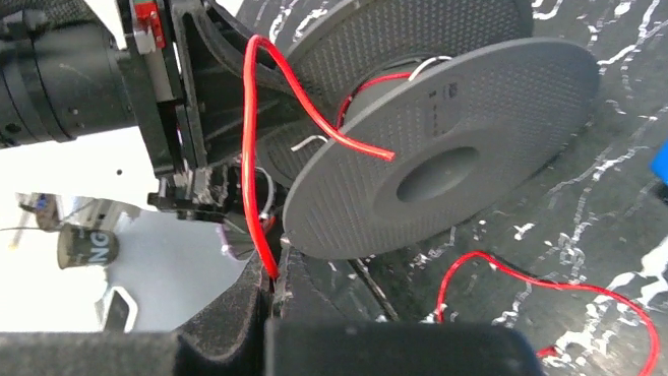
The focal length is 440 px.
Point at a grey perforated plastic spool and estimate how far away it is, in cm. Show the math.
Location: (489, 113)
Edge pixels: (291, 239), (591, 56)
Size in the image = √((591 − 291)² + (239 − 56)²) = 351 px
Physical size ≈ 17.9 cm
Distance from the camera = focal length × physical size ÷ size in the image = 440 × 17.9 ÷ 351 = 22.4 cm
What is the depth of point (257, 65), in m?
0.21
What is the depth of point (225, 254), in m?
0.60
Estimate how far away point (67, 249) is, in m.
0.79
